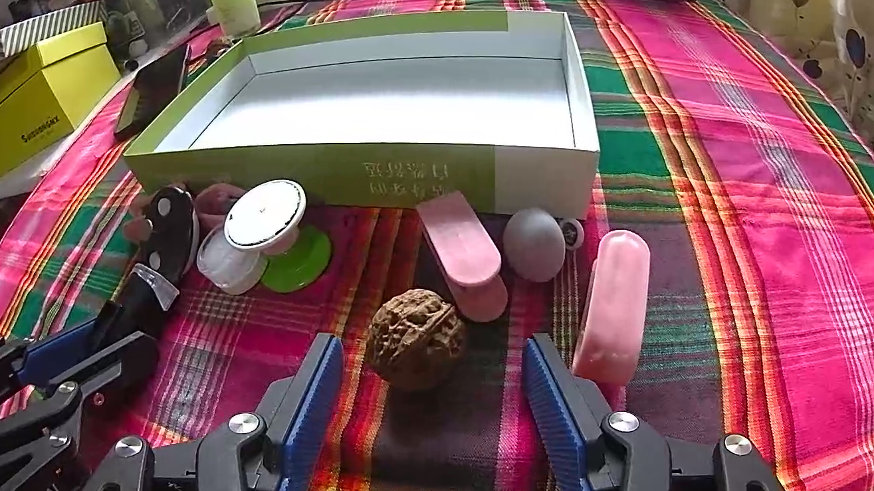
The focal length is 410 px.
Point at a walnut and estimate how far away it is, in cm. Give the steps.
Location: (418, 333)
Opposite edges: (385, 379), (443, 300)
Size in pixels = √((443 - 385)² + (379 - 300)²) = 98 px
Actual size ≈ 2.9 cm
Depth = focal length × actual size / size in pixels = 410 × 2.9 / 98 = 12.1 cm
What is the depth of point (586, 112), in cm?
15.3
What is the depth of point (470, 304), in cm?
12.8
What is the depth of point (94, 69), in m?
0.38
